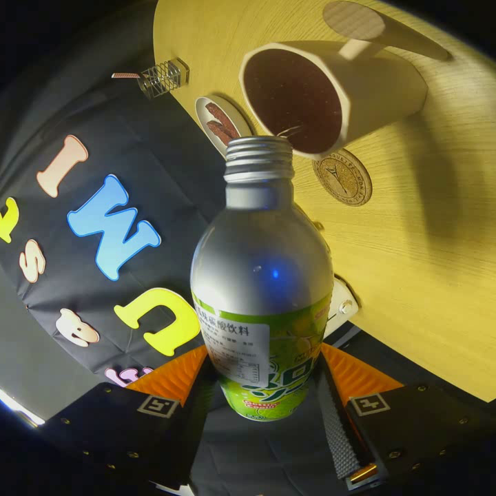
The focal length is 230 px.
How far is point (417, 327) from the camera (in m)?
0.352
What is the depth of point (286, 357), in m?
0.091
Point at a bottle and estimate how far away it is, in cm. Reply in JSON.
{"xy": [260, 260], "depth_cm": 7.7}
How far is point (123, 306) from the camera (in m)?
0.724
